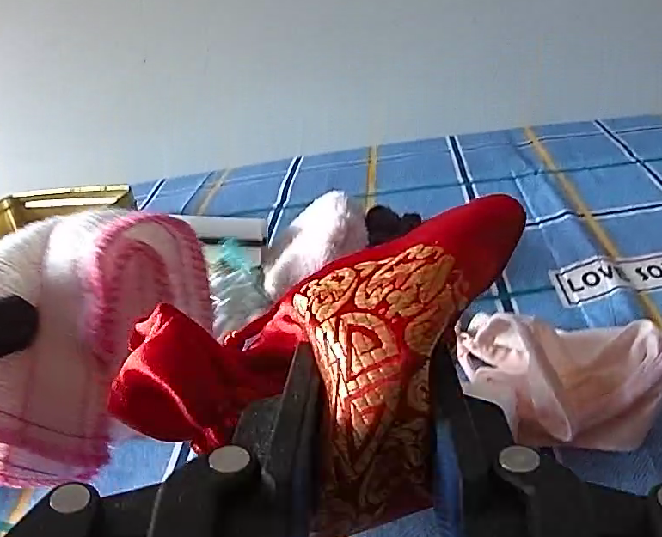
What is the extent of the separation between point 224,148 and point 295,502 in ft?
1.699

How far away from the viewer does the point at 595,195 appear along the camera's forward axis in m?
0.359

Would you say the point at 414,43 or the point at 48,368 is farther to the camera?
the point at 414,43

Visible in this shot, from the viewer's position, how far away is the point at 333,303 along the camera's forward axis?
111mm

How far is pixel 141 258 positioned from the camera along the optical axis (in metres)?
0.162

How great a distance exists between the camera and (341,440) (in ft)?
0.309

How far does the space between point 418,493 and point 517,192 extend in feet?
1.093

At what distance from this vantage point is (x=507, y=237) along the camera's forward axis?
11.8cm

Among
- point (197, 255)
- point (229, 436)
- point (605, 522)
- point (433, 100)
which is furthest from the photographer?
point (433, 100)

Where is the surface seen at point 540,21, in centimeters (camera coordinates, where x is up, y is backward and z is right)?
(24.2, -45.2, 20.5)

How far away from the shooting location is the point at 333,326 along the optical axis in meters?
0.106

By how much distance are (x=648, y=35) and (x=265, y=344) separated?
1.752 feet

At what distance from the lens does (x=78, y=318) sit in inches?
6.21

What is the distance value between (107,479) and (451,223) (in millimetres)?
201

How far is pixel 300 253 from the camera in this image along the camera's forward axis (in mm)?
285

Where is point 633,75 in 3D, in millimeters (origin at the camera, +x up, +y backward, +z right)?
(199, -466, 318)

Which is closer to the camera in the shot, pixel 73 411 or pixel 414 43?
pixel 73 411

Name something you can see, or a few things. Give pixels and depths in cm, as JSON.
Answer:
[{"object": "red pouch", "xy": [388, 360], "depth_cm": 9.7}]
